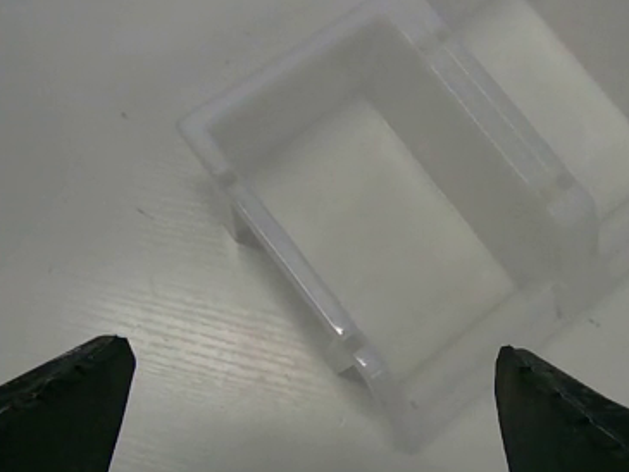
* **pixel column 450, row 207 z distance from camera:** 38 cm
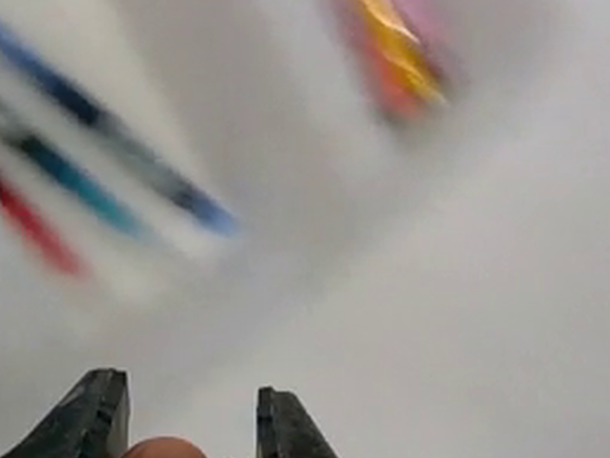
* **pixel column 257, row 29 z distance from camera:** 37 cm
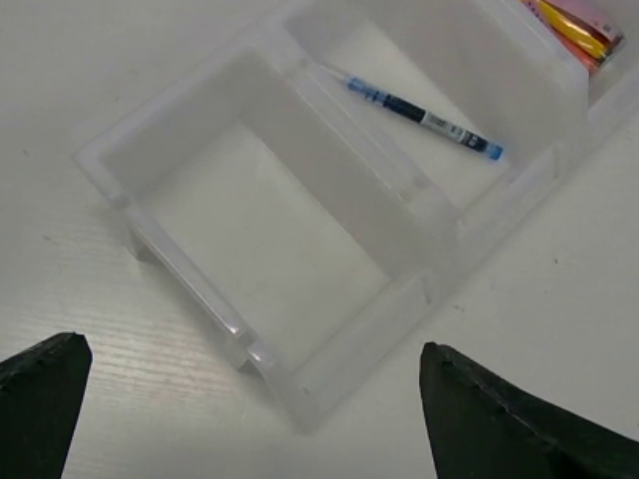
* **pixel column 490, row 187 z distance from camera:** 42 cm
